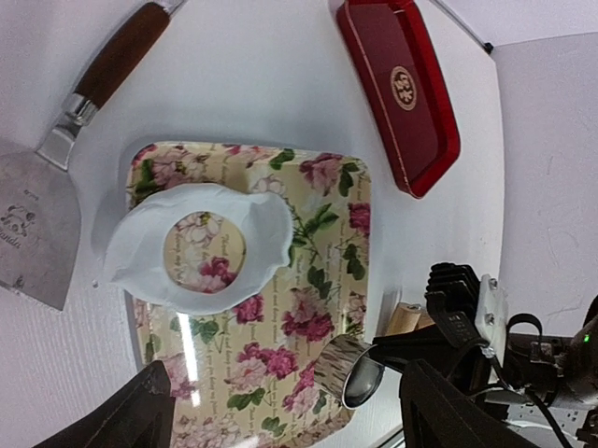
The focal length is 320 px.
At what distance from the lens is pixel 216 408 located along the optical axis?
0.740 ft

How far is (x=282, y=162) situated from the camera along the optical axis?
24.9 centimetres

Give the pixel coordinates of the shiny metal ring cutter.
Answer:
[341,366]

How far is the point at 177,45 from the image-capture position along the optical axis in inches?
7.61

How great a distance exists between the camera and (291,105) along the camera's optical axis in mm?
256

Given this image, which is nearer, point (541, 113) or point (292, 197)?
point (292, 197)

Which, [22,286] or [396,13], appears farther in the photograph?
[396,13]

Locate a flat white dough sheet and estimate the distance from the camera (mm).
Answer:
(271, 238), 221 mm

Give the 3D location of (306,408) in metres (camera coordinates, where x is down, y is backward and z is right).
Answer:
(0.193, -0.286, 0.016)

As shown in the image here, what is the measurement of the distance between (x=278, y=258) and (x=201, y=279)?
0.057 metres

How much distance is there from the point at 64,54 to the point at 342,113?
241mm

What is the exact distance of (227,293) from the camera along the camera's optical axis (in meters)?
0.220

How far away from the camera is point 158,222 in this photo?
0.183 metres

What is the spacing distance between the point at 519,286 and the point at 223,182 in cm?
73.5

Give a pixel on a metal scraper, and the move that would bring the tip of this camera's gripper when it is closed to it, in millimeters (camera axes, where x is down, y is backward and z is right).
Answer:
(33, 224), offset (-49, -43, -143)

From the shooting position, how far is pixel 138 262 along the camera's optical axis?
0.559 feet

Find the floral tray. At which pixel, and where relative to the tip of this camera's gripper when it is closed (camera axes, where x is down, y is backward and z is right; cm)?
(318, 280), offset (0.3, -18.6, 2.4)

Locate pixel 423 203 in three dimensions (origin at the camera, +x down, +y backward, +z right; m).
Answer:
(-0.020, -0.387, 0.172)

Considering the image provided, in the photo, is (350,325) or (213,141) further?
(350,325)

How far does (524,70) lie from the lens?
1.813 ft

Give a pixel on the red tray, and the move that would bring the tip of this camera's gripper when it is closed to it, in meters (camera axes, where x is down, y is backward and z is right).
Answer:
(402, 93), offset (-0.201, -0.250, 0.133)

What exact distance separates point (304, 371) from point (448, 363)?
140mm
